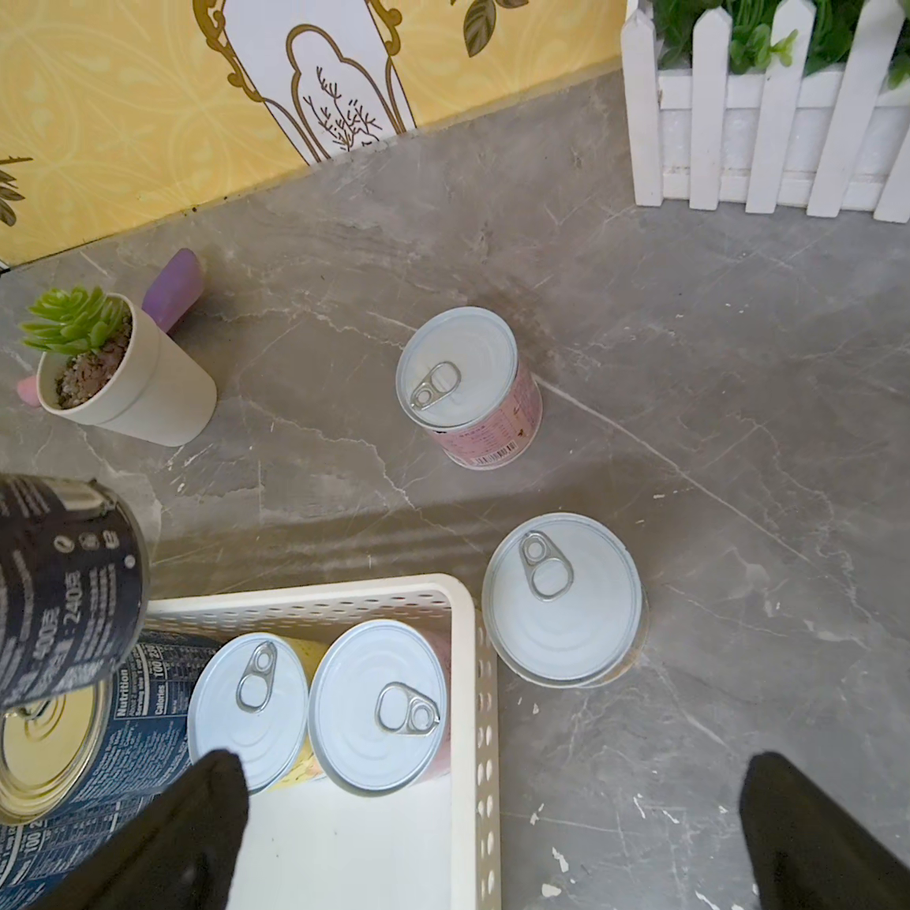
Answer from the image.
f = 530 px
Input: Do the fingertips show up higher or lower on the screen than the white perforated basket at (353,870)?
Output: higher
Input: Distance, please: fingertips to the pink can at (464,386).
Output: 234 millimeters
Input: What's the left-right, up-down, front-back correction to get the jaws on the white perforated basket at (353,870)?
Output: 73 millimeters to the left, 228 millimeters down, 111 millimeters forward
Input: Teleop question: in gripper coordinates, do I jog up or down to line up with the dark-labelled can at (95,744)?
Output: down
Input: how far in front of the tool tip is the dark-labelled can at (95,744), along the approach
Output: 102 millimeters
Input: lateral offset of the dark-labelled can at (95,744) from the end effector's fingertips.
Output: 178 millimeters to the left
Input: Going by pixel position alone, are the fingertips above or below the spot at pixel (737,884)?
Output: above
